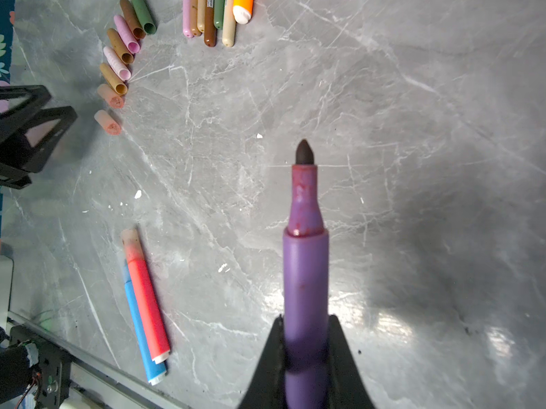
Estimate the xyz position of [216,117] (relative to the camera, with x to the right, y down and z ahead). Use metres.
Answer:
(-0.051, -0.078, 0.224)

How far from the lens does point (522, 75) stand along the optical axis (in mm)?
102

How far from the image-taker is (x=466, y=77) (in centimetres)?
11.5

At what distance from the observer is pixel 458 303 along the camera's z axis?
0.382 feet

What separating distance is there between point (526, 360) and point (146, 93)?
1.262 ft

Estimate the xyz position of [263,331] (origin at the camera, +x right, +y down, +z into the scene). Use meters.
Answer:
(-0.005, 0.095, 0.188)

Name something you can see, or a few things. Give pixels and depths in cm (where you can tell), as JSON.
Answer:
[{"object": "red pen", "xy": [147, 301], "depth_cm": 25.5}, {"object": "bare purple pen", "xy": [305, 269]}]

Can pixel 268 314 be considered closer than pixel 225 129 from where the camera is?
Yes

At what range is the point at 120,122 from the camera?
315 millimetres

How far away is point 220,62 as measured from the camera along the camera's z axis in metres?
0.222

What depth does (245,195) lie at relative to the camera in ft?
0.663

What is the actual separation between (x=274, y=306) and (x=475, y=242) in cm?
14.0

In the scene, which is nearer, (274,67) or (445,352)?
(445,352)

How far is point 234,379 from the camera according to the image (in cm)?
20.4

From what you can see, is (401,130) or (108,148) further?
(108,148)

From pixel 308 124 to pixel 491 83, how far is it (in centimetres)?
11.1

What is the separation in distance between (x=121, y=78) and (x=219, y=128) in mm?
174

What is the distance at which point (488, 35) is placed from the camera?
110mm
